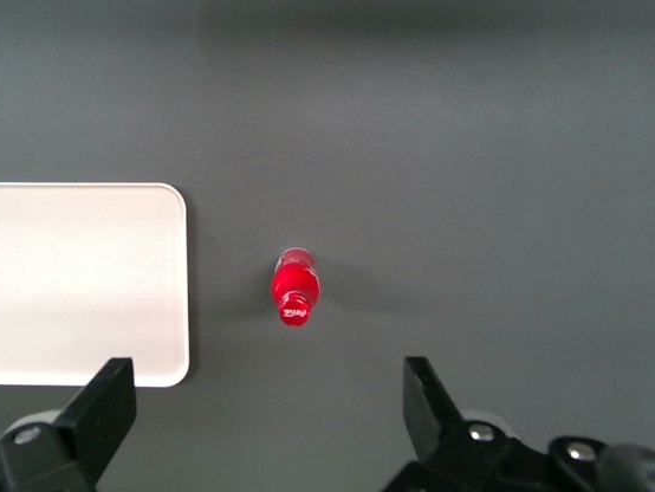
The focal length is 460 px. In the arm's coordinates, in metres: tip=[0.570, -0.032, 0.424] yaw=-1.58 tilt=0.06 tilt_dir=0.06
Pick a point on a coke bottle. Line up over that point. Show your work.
Coke bottle: at (297, 285)
Where the gripper would land: (288, 227)
Error right in the image ≈ 0.010 m
Error up in the image ≈ -0.041 m
Image right, in the arm's axes = (cos(yaw), sin(yaw)) = (cos(-1.58), sin(-1.58)) = (-0.009, -1.000)
Image up, in the arm's axes = (-sin(yaw), cos(yaw)) = (1.000, -0.009)
Move = error right × image right + error up × image up = 0.010 × (-0.009, -1.000) + (-0.041) × (1.000, -0.009) = (-0.041, -0.010) m
Target = tip + move = (0.570, -0.032) + (-0.041, -0.010) = (0.529, -0.042) m
Length of the move = √((-0.041)² + (-0.010)²) = 0.042 m
Lined up before moving (within 0.02 m)? 0.042 ≥ 0.02, so no
